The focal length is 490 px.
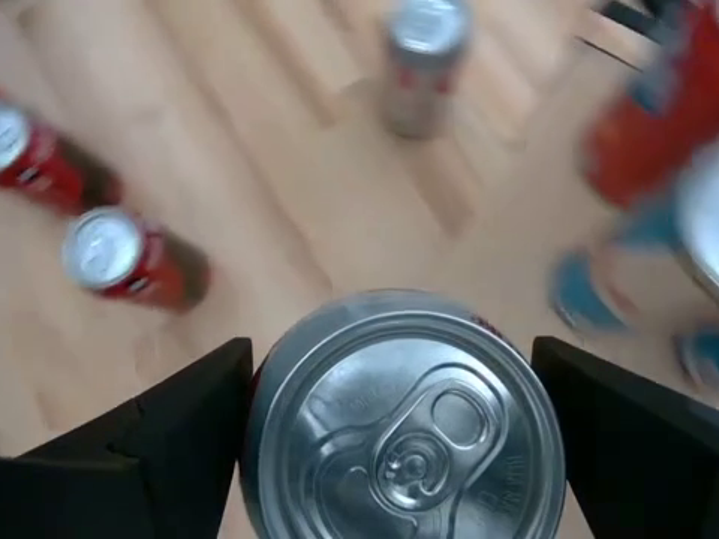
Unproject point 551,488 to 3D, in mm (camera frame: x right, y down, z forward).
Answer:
(34, 38, 84)

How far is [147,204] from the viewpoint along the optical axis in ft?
1.479

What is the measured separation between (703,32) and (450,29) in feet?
0.621

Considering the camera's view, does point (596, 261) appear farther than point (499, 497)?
Yes

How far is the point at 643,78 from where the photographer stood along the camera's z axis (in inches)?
8.10

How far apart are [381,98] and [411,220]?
11.1 centimetres

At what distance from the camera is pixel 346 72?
1.525ft

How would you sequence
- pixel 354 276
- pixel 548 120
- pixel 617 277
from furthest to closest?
1. pixel 354 276
2. pixel 548 120
3. pixel 617 277

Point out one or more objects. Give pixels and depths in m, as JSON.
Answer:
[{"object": "canned beverage", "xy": [402, 419], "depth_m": 0.084}]

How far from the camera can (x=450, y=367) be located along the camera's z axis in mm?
86

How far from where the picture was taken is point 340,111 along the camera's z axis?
45.8 cm

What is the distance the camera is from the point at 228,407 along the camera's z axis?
8.6 cm

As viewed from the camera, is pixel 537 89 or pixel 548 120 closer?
pixel 548 120

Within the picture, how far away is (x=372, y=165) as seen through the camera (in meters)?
0.446

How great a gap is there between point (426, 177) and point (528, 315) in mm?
206

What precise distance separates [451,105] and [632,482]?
0.424 m

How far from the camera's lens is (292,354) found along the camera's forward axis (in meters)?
0.088

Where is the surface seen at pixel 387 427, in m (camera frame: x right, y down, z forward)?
(0.005, 0.027, 0.083)
